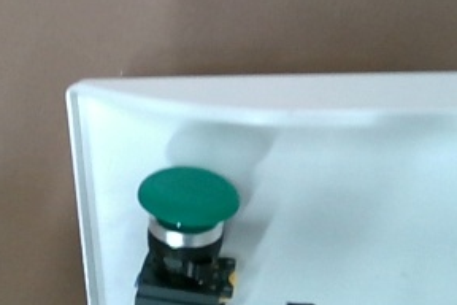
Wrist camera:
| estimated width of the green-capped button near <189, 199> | 1.5 in. |
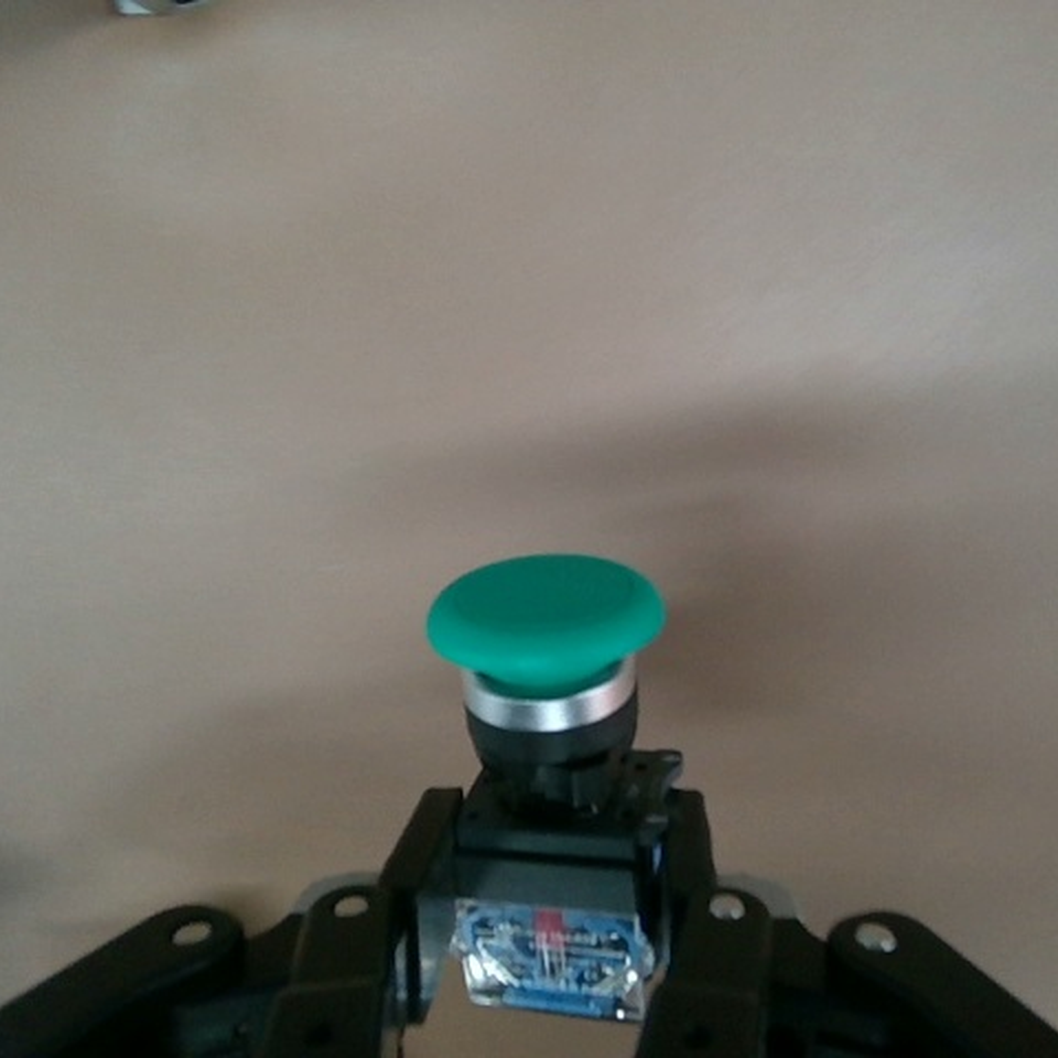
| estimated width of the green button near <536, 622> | 1.5 in. |
